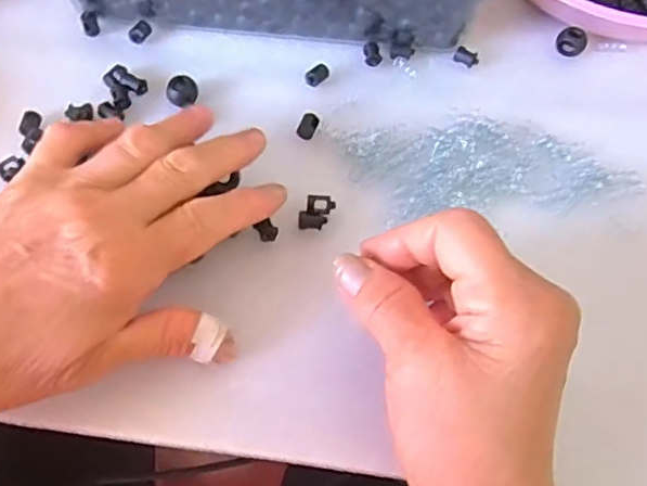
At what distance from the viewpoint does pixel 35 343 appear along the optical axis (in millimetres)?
226

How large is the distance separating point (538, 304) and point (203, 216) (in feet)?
0.450

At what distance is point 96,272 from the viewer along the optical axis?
233 mm

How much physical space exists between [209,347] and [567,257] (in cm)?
18.0

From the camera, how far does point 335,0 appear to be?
367mm

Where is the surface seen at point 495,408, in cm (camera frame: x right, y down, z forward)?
(5.5, 5.3, 20.5)

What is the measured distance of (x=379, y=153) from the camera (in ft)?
1.140

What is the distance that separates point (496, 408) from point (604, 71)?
27.2 cm

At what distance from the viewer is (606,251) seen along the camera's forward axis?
1.048 feet

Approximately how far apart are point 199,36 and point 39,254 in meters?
0.212

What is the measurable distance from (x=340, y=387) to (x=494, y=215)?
0.121 metres

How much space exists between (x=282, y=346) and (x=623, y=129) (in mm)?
231

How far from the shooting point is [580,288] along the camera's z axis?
310mm

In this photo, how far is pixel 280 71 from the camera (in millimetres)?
381

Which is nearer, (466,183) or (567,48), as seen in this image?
(466,183)

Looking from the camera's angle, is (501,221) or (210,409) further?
(501,221)

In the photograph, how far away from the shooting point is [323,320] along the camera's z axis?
29.9cm

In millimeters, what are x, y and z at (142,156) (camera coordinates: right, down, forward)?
(-78, -37, 268)

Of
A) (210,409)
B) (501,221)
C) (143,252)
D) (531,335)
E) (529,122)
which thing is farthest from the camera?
(529,122)

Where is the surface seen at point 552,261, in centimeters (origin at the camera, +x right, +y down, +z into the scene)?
(11.3, 0.9, 31.7)

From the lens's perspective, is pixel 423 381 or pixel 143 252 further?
pixel 143 252

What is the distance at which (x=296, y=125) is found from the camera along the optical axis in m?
0.357

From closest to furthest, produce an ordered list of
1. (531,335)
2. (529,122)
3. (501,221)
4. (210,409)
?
1. (531,335)
2. (210,409)
3. (501,221)
4. (529,122)
